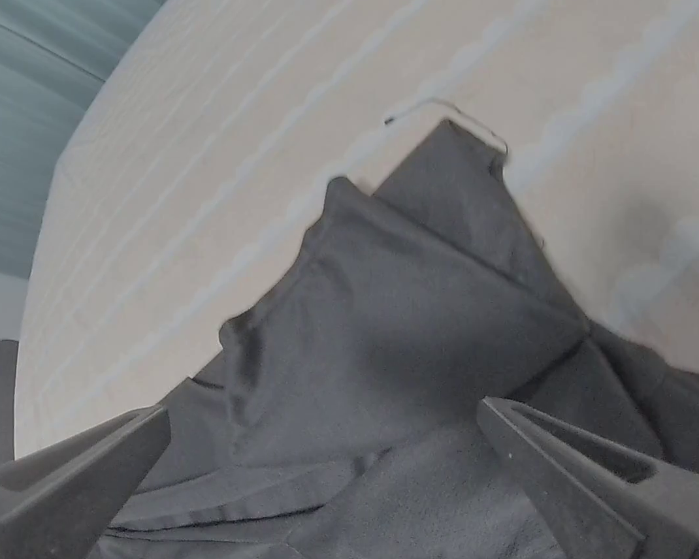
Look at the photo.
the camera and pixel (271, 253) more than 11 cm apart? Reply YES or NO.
YES
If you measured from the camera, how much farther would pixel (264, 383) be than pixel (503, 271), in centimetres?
5.6 cm
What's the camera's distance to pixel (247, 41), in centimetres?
32.9 cm
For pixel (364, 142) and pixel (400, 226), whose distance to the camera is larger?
pixel (364, 142)
